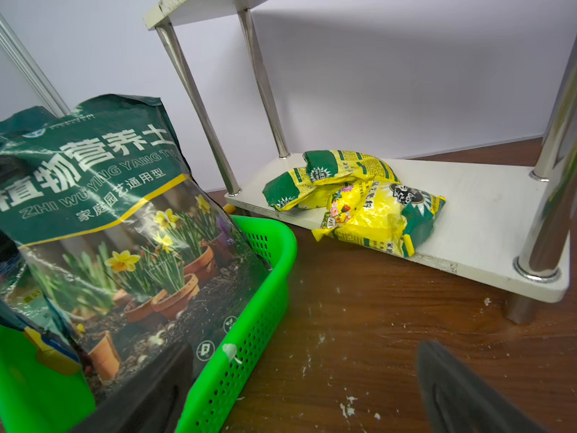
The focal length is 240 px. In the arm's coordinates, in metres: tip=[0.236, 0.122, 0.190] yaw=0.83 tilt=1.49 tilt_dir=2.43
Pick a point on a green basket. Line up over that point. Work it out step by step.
Green basket: pixel (259, 300)
Going straight down, the gripper lands: below the picture
Error right in the picture ≈ -0.057 m
Error up in the picture ≈ 0.105 m
Picture right, in the arm's axes = (cos(yaw), sin(yaw)) = (cos(0.83), sin(0.83)) = (0.675, 0.738)
Picture up, in the arm's axes = (-sin(yaw), cos(yaw)) = (-0.738, 0.675)
Move = error right × picture right + error up × picture up = -0.057 × (0.675, 0.738) + 0.105 × (-0.738, 0.675) = (-0.116, 0.029) m
New position = tip + move = (0.236, 0.122) + (-0.116, 0.029) = (0.120, 0.151) m
Length of the move = √((-0.116)² + 0.029²) = 0.120 m
Lined up before moving (within 0.02 m)? 0.120 ≥ 0.02, so no
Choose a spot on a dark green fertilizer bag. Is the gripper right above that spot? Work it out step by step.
Dark green fertilizer bag: pixel (105, 210)
Going straight down, the gripper lands: below the picture
Error right in the picture ≈ -0.186 m
Error up in the picture ≈ 0.151 m
Picture right, in the arm's axes = (cos(yaw), sin(yaw)) = (cos(0.83), sin(0.83)) = (0.675, 0.738)
Picture up, in the arm's axes = (-sin(yaw), cos(yaw)) = (-0.738, 0.675)
Move = error right × picture right + error up × picture up = -0.186 × (0.675, 0.738) + 0.151 × (-0.738, 0.675) = (-0.237, -0.035) m
New position = tip + move = (0.236, 0.122) + (-0.237, -0.035) = (-0.001, 0.087) m
Length of the move = √((-0.237)² + (-0.035)²) = 0.240 m
Lined up (within 0.02 m)? 0.240 ≥ 0.02, so no
